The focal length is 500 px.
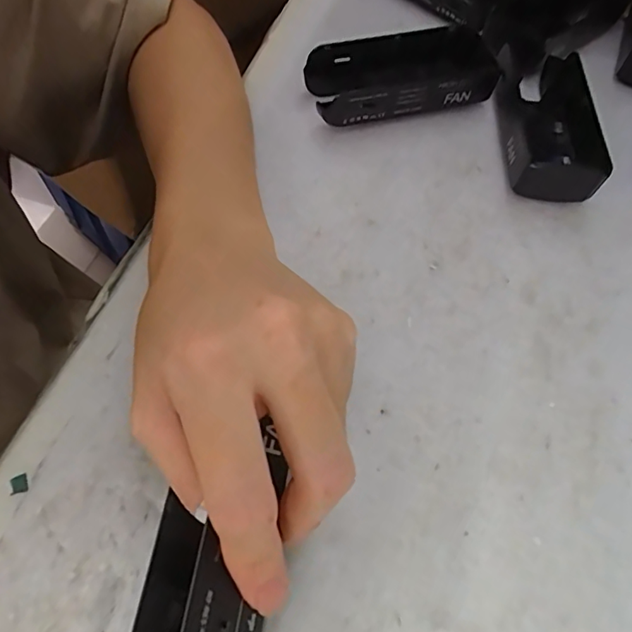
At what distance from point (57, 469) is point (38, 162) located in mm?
184

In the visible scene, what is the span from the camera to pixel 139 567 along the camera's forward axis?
17.5cm

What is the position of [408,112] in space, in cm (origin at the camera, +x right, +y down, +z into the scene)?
(5.5, -12.1, 29.5)

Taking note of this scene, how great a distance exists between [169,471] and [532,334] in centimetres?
17.2

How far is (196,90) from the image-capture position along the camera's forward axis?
24.2 centimetres

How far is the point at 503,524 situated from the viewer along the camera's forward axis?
0.187m

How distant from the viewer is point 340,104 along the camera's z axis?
27.9 centimetres

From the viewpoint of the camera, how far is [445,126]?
30.0cm

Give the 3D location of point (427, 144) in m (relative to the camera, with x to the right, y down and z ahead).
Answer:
(0.065, -0.100, 0.291)

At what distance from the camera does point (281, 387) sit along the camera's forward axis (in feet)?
0.418

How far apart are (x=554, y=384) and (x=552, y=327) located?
29 mm

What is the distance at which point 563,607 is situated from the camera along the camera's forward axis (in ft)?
0.569

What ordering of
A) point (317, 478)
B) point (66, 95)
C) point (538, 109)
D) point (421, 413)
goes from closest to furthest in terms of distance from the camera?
point (317, 478), point (421, 413), point (66, 95), point (538, 109)

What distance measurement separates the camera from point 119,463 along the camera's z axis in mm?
189

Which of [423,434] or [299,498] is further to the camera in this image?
[423,434]

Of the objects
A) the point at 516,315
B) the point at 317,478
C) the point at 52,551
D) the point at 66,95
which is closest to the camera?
the point at 317,478

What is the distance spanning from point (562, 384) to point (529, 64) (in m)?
0.214

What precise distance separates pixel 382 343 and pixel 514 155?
0.130 metres

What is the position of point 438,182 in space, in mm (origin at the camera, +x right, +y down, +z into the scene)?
(68, -75, 279)

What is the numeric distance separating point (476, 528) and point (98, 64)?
0.287 meters

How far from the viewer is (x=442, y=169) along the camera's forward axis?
28.4cm

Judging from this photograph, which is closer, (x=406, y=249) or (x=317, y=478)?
(x=317, y=478)

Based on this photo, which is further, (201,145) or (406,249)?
(406,249)
